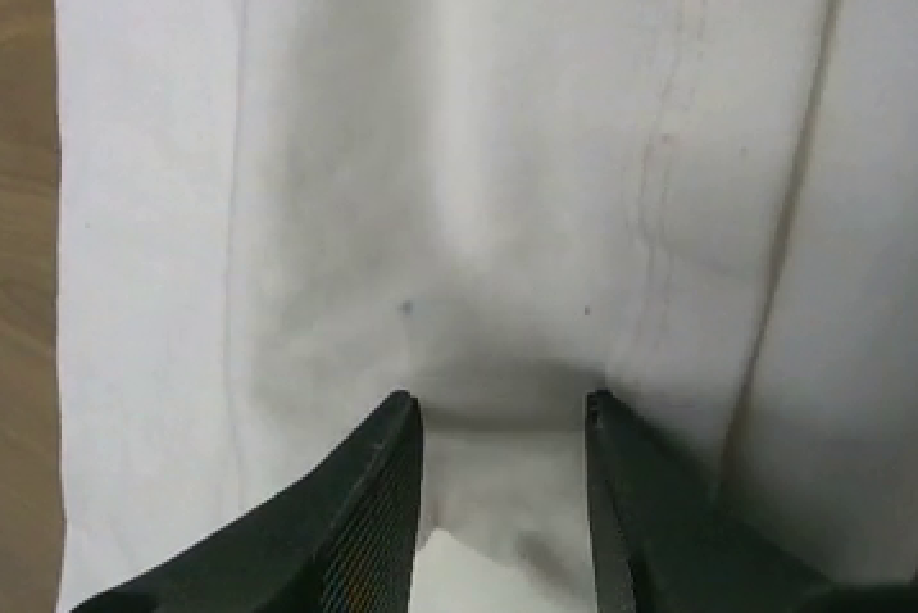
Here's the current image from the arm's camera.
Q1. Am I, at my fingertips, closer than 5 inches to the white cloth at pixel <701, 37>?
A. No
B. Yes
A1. B

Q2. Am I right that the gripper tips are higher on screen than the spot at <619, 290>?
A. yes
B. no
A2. B

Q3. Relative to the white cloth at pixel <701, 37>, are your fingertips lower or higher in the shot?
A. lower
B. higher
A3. A

